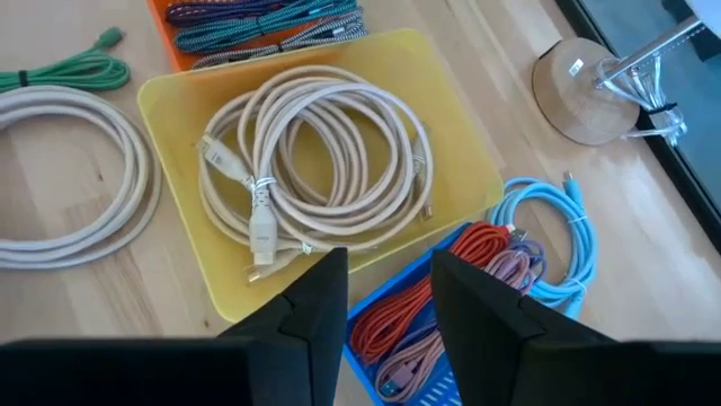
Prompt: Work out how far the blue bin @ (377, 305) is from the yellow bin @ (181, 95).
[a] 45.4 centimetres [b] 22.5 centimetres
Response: b

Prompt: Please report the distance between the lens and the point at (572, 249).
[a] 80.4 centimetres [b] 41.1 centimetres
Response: b

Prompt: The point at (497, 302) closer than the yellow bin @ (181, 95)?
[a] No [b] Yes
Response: b

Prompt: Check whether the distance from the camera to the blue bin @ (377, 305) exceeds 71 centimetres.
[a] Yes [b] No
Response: b

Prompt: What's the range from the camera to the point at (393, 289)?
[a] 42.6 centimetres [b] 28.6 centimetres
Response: b

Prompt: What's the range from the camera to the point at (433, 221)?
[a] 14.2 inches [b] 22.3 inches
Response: a

